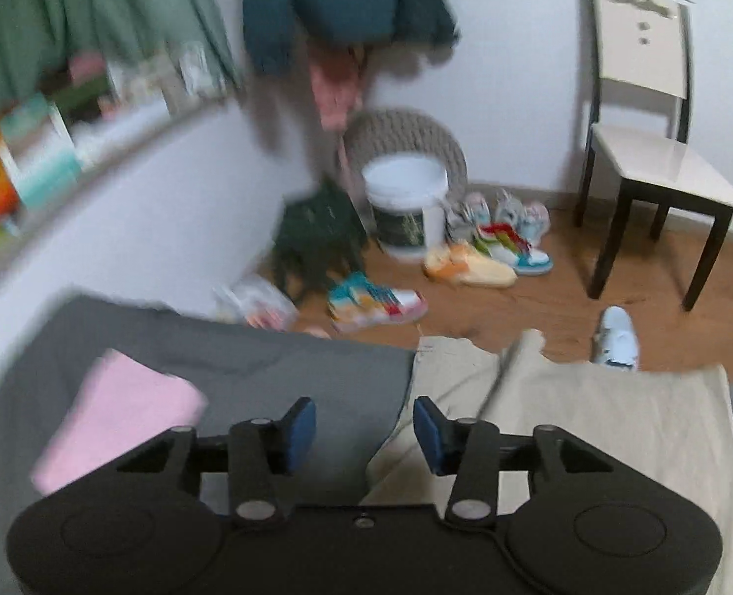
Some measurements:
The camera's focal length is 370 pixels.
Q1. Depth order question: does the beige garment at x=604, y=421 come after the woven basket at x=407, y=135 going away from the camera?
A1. no

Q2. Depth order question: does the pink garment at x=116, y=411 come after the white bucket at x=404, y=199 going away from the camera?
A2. no

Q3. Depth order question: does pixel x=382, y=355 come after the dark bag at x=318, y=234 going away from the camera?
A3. no

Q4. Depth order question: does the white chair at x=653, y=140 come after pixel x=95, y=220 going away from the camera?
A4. yes

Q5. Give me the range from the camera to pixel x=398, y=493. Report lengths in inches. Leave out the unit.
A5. 7.8

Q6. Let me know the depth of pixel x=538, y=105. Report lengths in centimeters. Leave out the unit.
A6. 102.4

